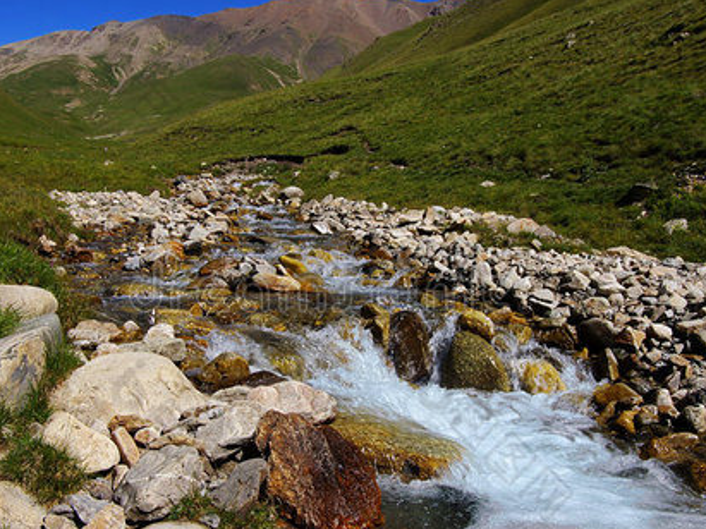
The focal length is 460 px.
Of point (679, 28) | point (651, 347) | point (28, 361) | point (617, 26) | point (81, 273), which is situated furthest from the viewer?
point (617, 26)

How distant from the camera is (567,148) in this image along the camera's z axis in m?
23.9

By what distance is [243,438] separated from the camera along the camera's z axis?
5.56m

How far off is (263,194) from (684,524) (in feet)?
94.2

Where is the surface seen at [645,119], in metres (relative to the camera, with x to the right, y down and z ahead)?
(14.12, -7.01, 23.39)

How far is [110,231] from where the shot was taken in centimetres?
1867

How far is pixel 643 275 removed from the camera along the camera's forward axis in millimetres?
12120

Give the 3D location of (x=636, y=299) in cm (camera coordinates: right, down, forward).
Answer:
(652, 83, 1101)

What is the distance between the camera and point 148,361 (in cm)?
658

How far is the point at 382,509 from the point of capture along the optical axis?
5767 mm

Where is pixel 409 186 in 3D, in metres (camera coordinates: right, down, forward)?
(3.10, -4.32, 26.02)

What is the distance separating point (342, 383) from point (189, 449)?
14.3 feet

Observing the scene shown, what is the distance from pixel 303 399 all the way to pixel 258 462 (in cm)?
209

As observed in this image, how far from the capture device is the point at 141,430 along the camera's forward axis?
5438 mm

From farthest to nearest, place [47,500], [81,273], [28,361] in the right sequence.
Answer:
[81,273]
[28,361]
[47,500]

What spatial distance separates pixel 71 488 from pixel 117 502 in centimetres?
48

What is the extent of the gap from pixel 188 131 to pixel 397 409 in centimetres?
6258

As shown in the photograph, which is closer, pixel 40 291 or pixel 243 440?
pixel 243 440

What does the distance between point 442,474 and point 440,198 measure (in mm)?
17619

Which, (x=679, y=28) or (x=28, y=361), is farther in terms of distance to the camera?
(x=679, y=28)

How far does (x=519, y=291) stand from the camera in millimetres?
11971

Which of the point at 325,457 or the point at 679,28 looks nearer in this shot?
the point at 325,457

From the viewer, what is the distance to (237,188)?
33878mm
